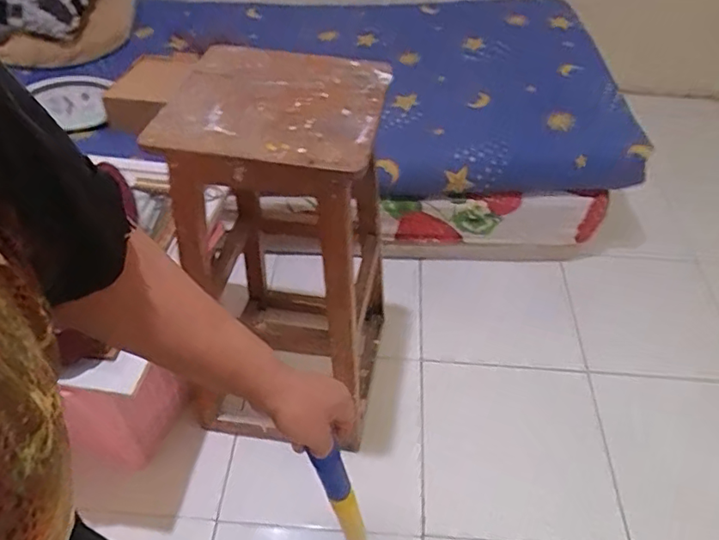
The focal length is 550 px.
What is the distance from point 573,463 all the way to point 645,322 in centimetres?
49.7

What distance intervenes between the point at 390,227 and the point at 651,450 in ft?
2.526

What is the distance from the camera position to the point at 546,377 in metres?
1.257

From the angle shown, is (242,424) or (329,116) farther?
(242,424)

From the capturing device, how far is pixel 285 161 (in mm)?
657

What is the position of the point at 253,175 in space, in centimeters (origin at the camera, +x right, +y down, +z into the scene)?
(-13.6, -12.1, 70.4)

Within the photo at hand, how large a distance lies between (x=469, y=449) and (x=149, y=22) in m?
1.461

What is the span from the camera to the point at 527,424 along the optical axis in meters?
1.266

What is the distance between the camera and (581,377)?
1225 mm

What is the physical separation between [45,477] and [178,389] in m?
0.961

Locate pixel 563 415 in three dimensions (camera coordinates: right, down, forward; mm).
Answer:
(463, 330, 1239)

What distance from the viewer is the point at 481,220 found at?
1.337 m

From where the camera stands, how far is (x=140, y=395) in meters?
1.152

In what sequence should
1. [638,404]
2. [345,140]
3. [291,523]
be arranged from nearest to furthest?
[345,140] → [291,523] → [638,404]

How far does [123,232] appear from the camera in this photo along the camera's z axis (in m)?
0.368

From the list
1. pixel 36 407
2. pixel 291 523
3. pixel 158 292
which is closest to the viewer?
pixel 36 407

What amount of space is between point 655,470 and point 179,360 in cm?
114.0

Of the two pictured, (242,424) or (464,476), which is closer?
(242,424)

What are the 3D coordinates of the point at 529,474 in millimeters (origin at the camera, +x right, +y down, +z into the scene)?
(387, 465, 1247)

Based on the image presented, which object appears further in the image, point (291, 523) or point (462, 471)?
point (462, 471)

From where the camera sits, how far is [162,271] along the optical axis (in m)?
0.415

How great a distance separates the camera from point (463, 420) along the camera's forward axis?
4.230 ft

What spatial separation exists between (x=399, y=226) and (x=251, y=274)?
0.372 meters
